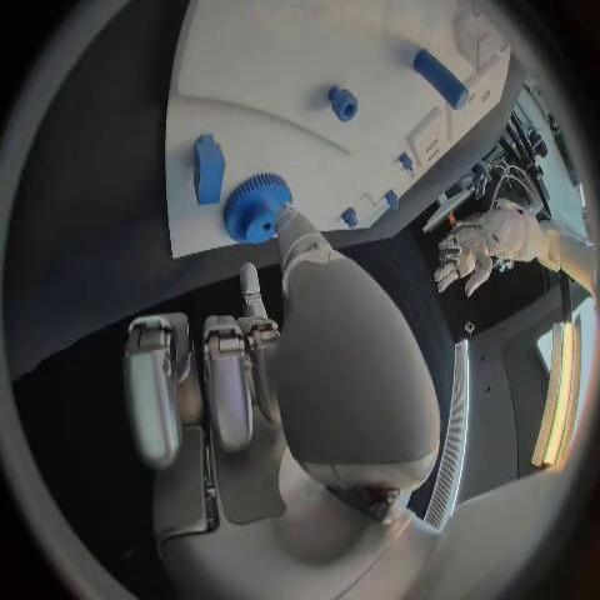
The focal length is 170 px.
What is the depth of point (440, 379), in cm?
131.3
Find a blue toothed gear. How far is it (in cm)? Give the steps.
Location: (253, 209)
Opposite edges: (239, 241), (272, 174)
Span in pixels = √((272 − 239)² + (241 − 174)²) = 75 px
Actual span ≈ 5.3 cm
Distance = focal length × actual span / span in pixels = 170 × 5.3 / 75 = 12.0 cm
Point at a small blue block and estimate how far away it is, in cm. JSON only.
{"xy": [209, 161], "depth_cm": 6.0}
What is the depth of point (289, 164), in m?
0.117
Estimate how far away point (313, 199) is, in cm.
17.7
